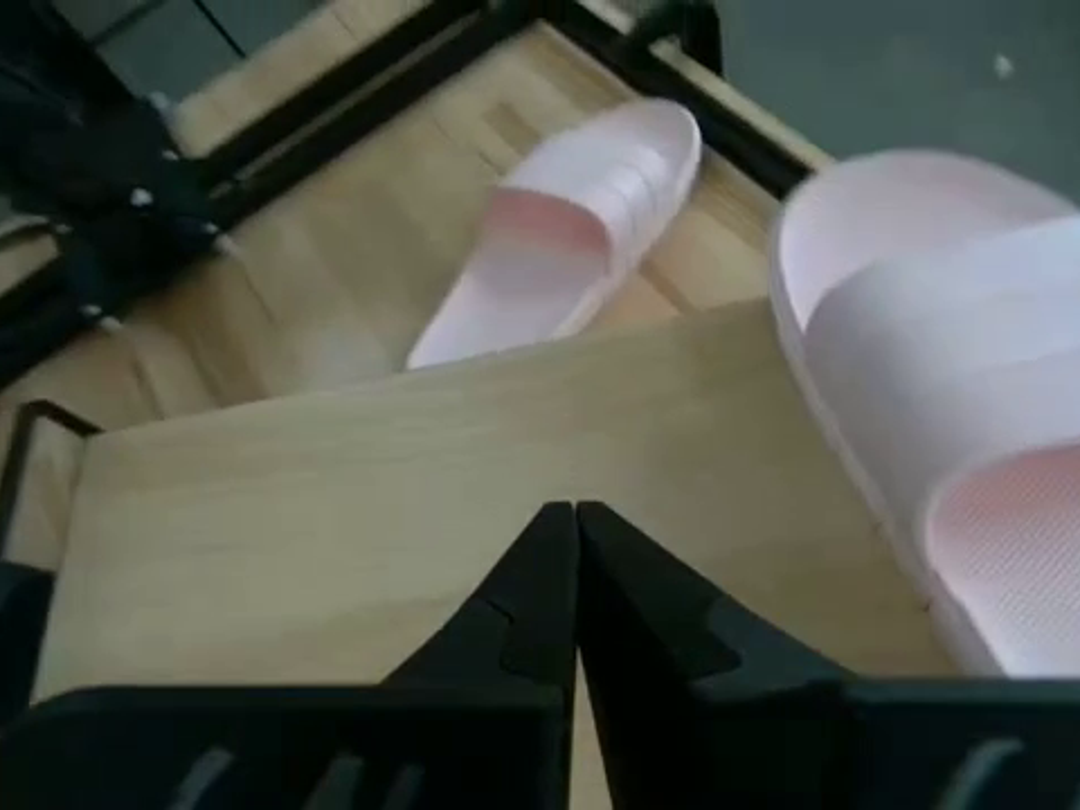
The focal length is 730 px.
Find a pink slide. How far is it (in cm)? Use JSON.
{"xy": [590, 201], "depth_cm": 42.2}
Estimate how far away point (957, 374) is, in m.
0.17
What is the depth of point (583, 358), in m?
0.28
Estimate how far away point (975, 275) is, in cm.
18.6
